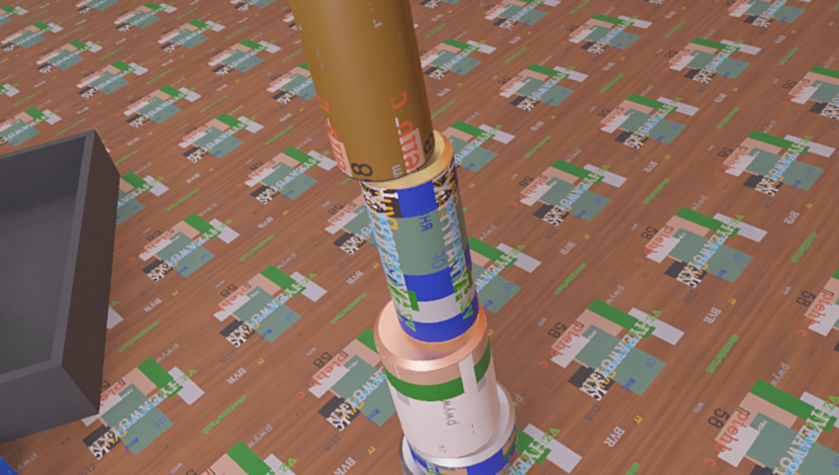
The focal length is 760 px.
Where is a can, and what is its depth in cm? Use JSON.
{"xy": [440, 387], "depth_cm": 47.9}
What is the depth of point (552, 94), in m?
0.982
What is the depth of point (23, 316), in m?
0.830
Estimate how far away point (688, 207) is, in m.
0.788
